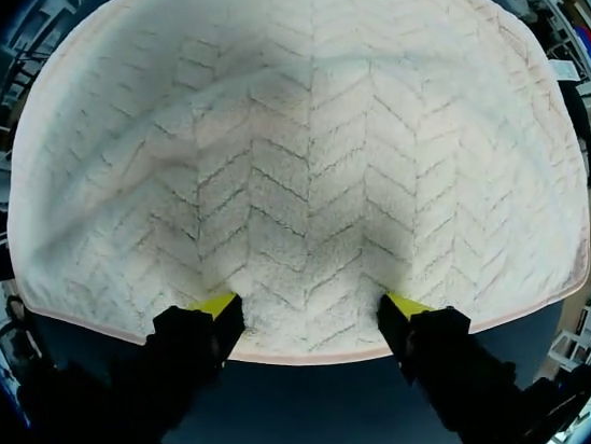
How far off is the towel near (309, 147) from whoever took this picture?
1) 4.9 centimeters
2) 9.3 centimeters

2)

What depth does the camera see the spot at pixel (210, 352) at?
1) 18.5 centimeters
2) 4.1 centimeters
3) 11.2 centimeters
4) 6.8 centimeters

4)

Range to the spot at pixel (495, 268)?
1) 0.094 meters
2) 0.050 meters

1)

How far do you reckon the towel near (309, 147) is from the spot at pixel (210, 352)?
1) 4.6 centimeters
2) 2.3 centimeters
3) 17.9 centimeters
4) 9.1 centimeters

4)

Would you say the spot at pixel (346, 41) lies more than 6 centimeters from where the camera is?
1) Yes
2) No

1)

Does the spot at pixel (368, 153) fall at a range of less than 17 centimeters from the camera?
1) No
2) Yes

2)

